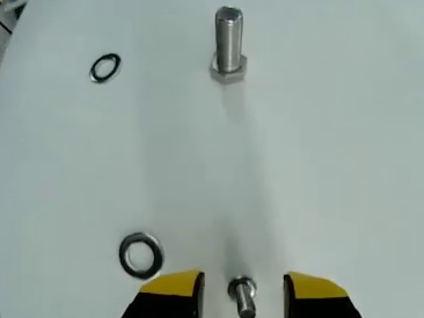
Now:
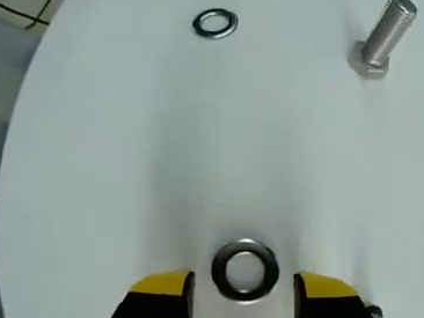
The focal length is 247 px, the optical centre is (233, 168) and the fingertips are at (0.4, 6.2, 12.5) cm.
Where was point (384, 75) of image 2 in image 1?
[242, 77]
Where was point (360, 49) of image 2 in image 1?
[216, 59]
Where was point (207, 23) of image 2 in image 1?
[100, 70]
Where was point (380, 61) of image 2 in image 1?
[234, 66]
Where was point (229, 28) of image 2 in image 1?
[116, 70]
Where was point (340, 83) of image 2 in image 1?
[207, 97]
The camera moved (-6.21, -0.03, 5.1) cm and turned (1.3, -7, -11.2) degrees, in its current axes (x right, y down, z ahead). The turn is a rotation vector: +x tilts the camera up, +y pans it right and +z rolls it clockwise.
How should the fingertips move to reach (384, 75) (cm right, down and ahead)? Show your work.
Same point in image 1: (242, 77)
Lens distortion: too large to triangulate
Estimated depth ~ 14.4 cm
Right of the camera ~ 10.8 cm
Down from the camera ~ -6.7 cm
Offset = (right, down, depth) - fingertips = (10.8, -6.7, 14.4) - (0.4, 6.2, 12.5) = (10.4, -12.9, 1.9) cm
Between the fingers? no
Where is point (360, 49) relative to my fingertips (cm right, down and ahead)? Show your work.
Same point in image 1: (216, 59)
Lens distortion: too large to triangulate
Estimated depth ~ 14.2 cm
Right of the camera ~ 9.0 cm
Down from the camera ~ -8.4 cm
Offset = (right, down, depth) - fingertips = (9.0, -8.4, 14.2) - (0.4, 6.2, 12.5) = (8.6, -14.6, 1.7) cm
Between the fingers? no
